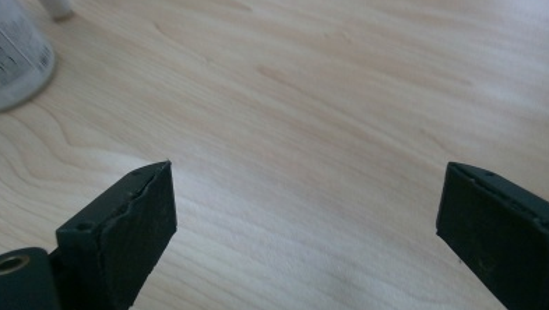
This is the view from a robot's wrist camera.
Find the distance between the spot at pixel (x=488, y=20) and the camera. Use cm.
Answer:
Estimated at 24.6 cm.
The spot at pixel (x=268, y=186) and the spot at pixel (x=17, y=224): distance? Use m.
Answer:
I get 0.132 m.
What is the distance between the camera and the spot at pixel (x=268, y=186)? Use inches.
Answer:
The depth is 6.8 in.
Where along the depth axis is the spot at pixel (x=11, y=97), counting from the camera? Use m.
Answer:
Approximately 0.186 m.
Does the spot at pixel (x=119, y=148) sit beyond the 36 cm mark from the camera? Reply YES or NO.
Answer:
NO.
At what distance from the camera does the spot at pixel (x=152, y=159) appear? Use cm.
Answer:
That's 17.9 cm.
